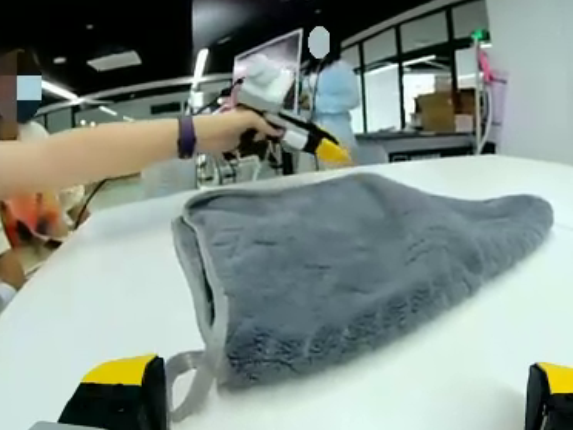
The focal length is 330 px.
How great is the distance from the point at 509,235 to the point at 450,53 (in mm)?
3934

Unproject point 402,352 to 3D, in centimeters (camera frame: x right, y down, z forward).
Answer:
(5.4, 6.6, 13.9)

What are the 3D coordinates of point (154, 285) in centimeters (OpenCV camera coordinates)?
(-10.7, 5.6, 24.4)

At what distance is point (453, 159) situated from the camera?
0.833m

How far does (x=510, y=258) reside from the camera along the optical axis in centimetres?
19.7

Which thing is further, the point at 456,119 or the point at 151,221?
the point at 456,119

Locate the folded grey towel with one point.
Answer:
(350, 256)

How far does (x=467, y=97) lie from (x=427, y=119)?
0.568 meters

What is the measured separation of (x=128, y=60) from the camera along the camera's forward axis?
176.74 inches

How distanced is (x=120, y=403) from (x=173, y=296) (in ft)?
0.501

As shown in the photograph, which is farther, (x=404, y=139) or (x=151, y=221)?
(x=404, y=139)

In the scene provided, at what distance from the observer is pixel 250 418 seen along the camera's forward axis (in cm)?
11.2

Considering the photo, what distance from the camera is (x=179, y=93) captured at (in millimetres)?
5319

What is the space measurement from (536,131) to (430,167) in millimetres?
2001

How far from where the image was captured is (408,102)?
13.320 ft

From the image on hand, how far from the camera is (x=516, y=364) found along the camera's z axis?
4.31 inches

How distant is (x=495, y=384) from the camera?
10.3 cm

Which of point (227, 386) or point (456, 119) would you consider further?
point (456, 119)
